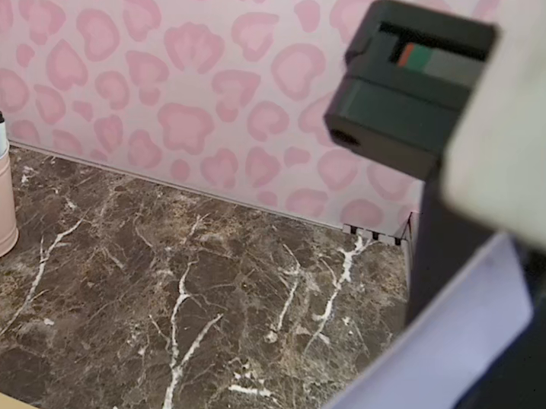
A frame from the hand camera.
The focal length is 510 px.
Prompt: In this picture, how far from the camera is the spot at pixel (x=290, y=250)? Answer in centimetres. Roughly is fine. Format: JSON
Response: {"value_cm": 67}

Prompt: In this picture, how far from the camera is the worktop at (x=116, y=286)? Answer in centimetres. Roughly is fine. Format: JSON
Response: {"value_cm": 54}

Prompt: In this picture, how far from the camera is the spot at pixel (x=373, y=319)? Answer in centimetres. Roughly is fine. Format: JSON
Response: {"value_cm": 60}

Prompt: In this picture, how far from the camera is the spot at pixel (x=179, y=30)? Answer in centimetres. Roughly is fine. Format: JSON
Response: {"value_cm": 72}

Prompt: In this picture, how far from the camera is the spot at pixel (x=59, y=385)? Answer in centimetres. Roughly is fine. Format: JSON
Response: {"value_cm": 43}

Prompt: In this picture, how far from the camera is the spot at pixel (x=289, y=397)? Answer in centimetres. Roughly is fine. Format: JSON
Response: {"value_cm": 48}

